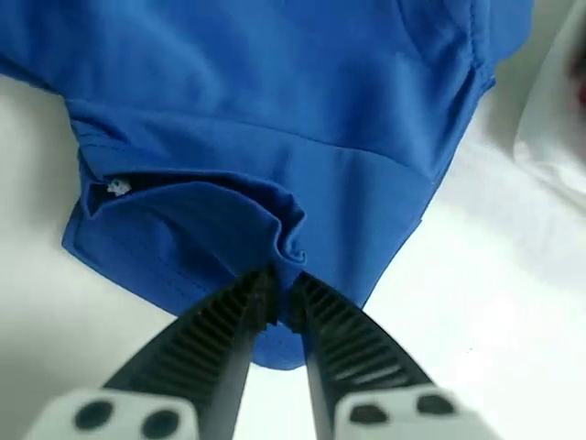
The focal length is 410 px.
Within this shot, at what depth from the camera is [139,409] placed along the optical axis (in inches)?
2.80

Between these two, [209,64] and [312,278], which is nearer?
[312,278]

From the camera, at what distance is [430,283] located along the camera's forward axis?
7.46 inches

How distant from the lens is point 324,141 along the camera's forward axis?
17.7 centimetres

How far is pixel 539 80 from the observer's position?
0.191 metres

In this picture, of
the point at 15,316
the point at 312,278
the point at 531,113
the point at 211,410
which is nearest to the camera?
the point at 211,410

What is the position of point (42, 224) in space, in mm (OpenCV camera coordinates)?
(-99, 1, 158)

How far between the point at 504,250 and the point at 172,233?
151mm

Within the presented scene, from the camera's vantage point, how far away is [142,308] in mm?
164

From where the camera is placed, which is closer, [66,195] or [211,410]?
[211,410]

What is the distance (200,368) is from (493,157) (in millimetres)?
168

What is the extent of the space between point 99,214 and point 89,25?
0.069m

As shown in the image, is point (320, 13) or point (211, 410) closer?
point (211, 410)

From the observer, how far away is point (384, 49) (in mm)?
178

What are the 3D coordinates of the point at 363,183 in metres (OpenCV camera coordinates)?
(0.025, -0.015, 0.172)

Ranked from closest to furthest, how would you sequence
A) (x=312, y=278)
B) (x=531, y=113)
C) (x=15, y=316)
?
(x=312, y=278)
(x=15, y=316)
(x=531, y=113)

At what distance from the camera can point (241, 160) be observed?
0.538ft

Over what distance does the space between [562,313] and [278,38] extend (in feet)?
0.610

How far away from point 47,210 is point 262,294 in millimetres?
96

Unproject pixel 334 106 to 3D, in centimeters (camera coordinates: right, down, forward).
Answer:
(1.4, -4.9, 17.7)

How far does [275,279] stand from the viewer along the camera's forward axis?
13.3cm

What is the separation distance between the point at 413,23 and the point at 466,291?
0.122 meters

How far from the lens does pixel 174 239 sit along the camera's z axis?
0.511 ft
